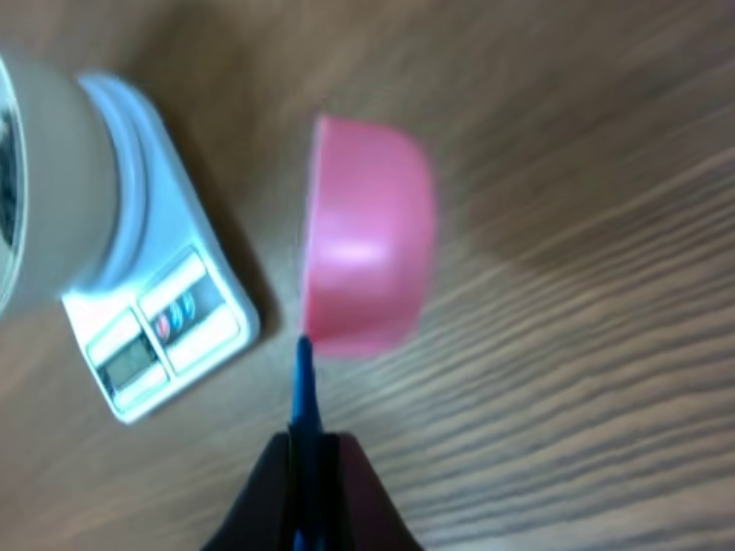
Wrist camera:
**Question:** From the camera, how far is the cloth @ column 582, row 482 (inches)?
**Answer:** The camera can't see the cloth from here.

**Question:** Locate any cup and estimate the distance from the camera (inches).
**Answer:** column 365, row 238, 5.0 inches

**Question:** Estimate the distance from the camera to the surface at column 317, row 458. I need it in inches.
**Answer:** approximately 3.3 inches

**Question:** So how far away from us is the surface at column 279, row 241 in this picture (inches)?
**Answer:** approximately 10.7 inches

